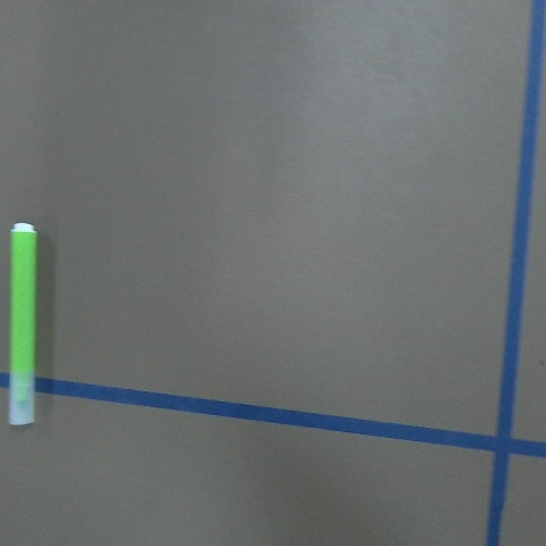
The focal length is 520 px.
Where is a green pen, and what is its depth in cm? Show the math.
Pixel: (23, 236)
Edges: (22, 423), (24, 223)
Apparent size = √((24 - 22)² + (423 - 223)²) = 200 px
Physical size ≈ 12.0 cm
Distance = focal length · physical size / apparent size = 520 · 12.0 / 200 = 31.2 cm
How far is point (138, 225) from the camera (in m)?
0.31
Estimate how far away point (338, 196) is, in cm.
30.4
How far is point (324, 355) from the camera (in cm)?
30.4
